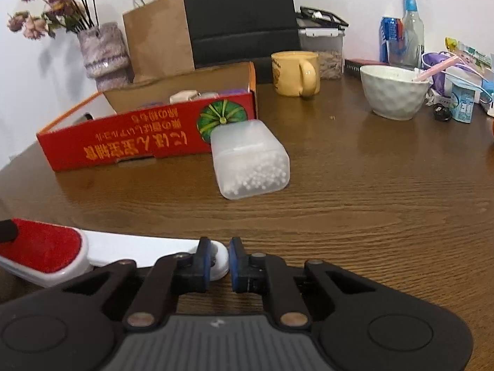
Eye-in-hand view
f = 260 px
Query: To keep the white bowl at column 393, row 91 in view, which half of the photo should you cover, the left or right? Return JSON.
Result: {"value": "left"}
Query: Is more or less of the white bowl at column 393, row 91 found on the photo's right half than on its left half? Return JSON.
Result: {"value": "more"}
